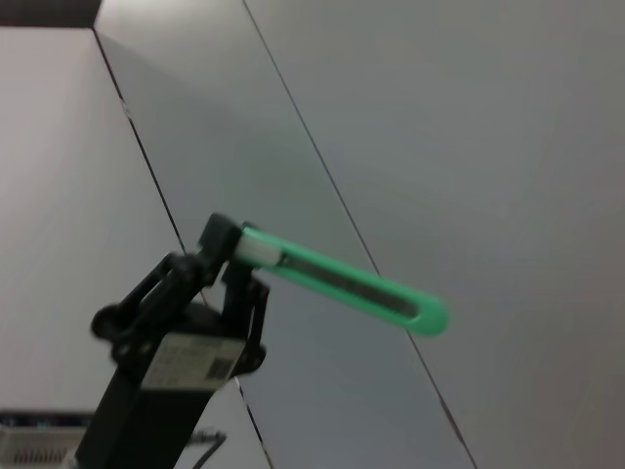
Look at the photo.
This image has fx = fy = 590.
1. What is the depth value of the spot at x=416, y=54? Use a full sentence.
Relative to the camera, the spot at x=416, y=54 sits at a depth of 59.3 cm.
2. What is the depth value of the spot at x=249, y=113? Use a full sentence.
Relative to the camera, the spot at x=249, y=113 sits at a depth of 83.1 cm.
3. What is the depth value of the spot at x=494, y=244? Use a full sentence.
Relative to the camera, the spot at x=494, y=244 sits at a depth of 55.5 cm.
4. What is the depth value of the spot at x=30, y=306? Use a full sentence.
Relative to the camera, the spot at x=30, y=306 sits at a depth of 87.5 cm.
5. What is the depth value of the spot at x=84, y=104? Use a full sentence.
Relative to the camera, the spot at x=84, y=104 sits at a depth of 110.4 cm.
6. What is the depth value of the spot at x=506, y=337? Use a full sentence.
Relative to the camera, the spot at x=506, y=337 sits at a depth of 56.3 cm.
